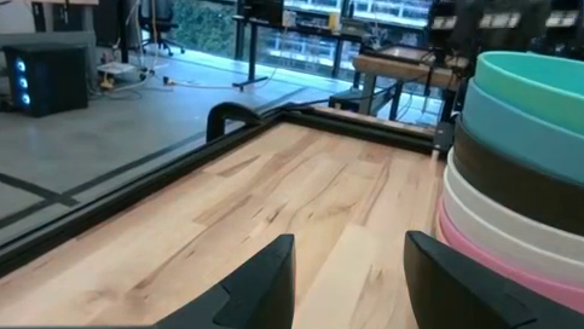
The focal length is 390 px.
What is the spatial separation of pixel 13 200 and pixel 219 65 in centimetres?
406.3

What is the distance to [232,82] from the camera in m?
5.15

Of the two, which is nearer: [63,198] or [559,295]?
[559,295]

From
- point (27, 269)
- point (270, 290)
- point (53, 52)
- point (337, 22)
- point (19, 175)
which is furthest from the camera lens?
point (337, 22)

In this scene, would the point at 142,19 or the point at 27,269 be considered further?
the point at 142,19

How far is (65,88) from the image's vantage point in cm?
342.2

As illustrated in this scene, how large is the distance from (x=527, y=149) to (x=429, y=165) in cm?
52.6

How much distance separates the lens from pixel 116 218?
42.1cm

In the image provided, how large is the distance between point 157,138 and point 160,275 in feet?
9.63

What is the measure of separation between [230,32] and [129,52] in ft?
4.44

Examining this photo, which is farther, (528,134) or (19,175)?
(19,175)

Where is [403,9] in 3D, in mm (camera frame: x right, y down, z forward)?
(1277, -1775, 4481)

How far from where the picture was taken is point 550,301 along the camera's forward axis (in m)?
0.06

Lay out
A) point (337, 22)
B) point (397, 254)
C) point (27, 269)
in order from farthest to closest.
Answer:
point (337, 22) → point (397, 254) → point (27, 269)

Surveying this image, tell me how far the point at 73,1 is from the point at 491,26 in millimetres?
3844

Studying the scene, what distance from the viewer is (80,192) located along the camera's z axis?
2.23m

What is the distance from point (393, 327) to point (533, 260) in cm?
16.9

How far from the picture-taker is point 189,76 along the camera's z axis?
5142 mm

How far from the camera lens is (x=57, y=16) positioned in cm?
355.4

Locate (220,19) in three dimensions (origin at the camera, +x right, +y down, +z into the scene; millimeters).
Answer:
(-983, -2003, 5578)

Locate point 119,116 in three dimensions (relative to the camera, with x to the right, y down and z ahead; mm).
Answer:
(-1506, -414, 3512)

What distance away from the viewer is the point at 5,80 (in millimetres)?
3511

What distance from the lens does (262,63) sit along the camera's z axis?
5.66 m
